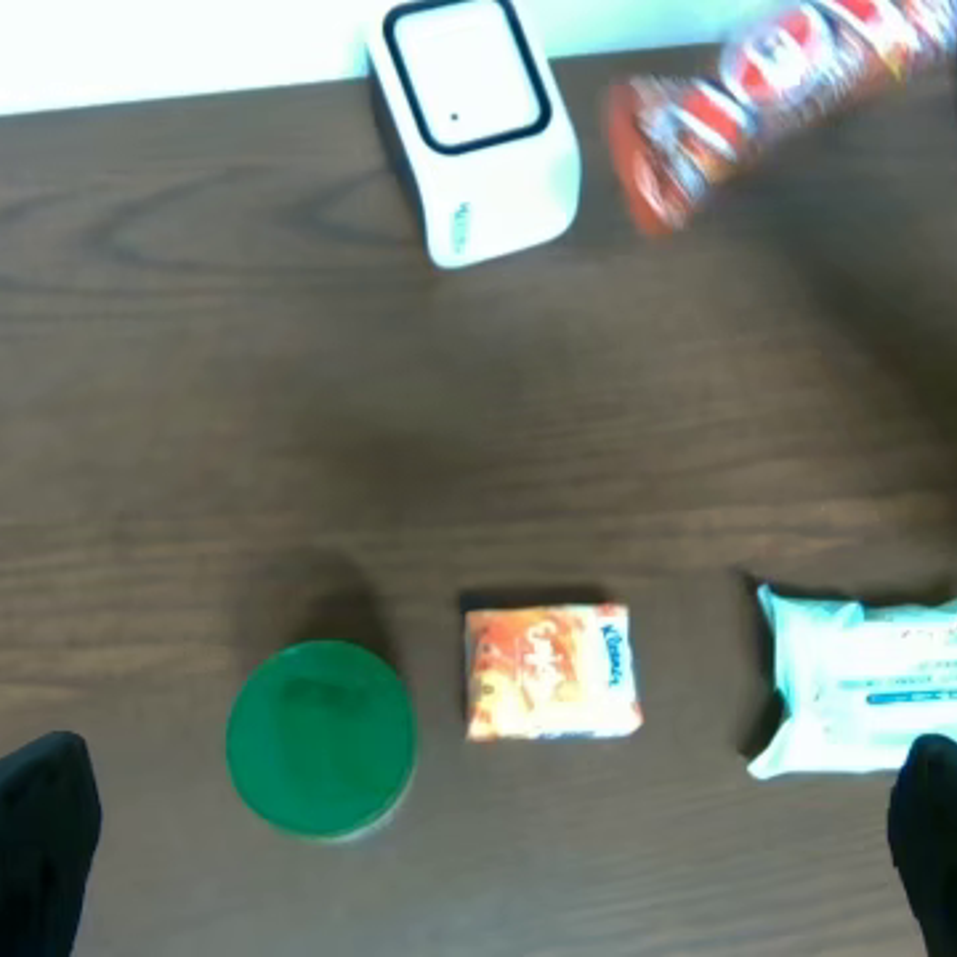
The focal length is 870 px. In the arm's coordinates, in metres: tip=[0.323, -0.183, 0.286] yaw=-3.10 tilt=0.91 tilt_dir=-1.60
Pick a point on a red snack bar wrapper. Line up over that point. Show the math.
Red snack bar wrapper: pixel (828, 51)
Where the gripper would land: (419, 863)
Error right in the picture ≈ 0.113 m
Error up in the picture ≈ 0.225 m
Picture right, in the arm's axes = (cos(yaw), sin(yaw)) = (cos(-3.10), sin(-3.10)) = (-0.999, -0.042)
Picture up, in the arm's axes = (-sin(yaw), cos(yaw)) = (0.042, -0.999)
Move = error right · picture right + error up · picture up = 0.113 · (-0.999, -0.042) + 0.225 · (0.042, -0.999) = (-0.103, -0.230) m
New position = tip + move = (0.323, -0.183) + (-0.103, -0.230) = (0.220, -0.413) m
Distance to move = √((-0.103)² + (-0.230)²) = 0.252 m
Already lined up (within 0.02 m)? 0.252 ≥ 0.02, so no
